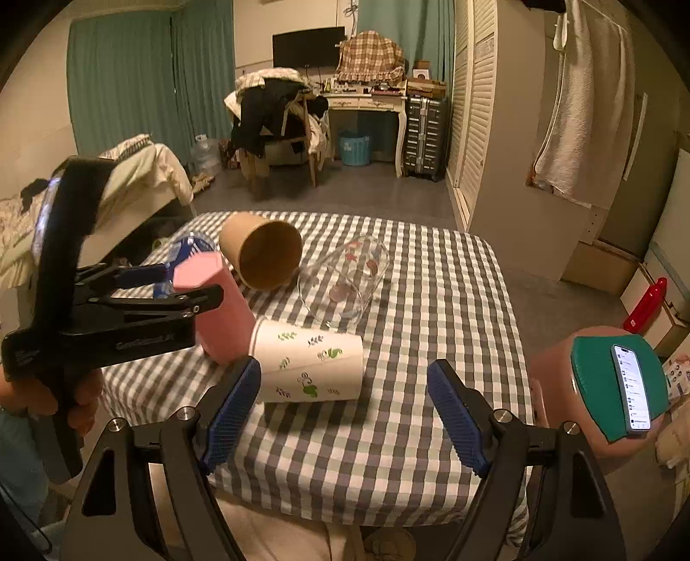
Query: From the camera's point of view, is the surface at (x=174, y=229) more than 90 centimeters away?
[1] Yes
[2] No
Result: [1] Yes
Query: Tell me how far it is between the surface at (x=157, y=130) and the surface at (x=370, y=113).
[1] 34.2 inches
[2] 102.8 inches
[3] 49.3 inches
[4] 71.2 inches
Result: [2] 102.8 inches
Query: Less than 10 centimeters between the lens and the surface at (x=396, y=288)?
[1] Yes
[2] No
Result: [2] No
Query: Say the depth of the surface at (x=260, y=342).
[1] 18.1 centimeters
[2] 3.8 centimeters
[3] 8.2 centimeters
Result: [1] 18.1 centimeters
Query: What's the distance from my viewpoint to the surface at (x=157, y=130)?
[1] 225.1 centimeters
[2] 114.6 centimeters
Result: [1] 225.1 centimeters
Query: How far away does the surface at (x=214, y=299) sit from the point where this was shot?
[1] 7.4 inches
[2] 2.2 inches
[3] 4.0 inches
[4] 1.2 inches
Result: [1] 7.4 inches
